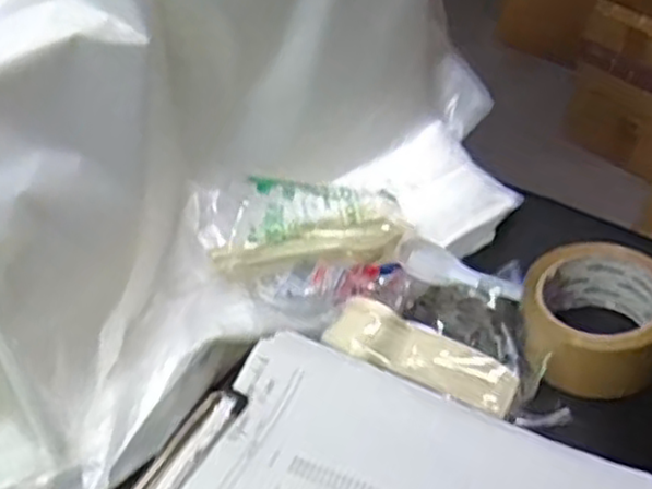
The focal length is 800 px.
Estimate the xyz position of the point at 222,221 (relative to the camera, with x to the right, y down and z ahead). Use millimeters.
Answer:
(-83, -18, 642)

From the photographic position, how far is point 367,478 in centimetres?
47.8

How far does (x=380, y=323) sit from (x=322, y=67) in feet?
0.804

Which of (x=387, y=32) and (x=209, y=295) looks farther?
(x=387, y=32)

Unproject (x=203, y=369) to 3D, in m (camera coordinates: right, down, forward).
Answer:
(-0.085, 0.087, 0.557)

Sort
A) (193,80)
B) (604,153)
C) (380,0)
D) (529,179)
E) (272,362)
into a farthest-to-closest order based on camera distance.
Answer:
(529,179) > (604,153) > (380,0) > (193,80) > (272,362)

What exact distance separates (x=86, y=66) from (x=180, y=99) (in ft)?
0.343

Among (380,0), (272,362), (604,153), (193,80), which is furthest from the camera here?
(604,153)

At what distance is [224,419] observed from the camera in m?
0.514

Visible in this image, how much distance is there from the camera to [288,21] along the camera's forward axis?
2.119ft

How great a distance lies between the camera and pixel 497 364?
54.5 centimetres

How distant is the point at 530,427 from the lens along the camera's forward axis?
51.2 centimetres

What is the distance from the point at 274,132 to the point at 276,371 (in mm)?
238

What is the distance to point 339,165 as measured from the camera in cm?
73.2

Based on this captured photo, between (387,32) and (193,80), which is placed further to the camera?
(387,32)

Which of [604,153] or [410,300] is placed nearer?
[410,300]

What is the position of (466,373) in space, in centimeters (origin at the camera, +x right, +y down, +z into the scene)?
(9.6, 8.9, 54.3)

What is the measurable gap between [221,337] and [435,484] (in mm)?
182

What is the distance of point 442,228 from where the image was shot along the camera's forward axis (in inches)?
26.64

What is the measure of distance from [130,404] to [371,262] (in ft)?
0.666

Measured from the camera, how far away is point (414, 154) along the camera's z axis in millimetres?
729

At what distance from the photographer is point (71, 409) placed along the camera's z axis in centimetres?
50.8

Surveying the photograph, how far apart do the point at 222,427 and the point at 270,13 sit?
32.2 cm
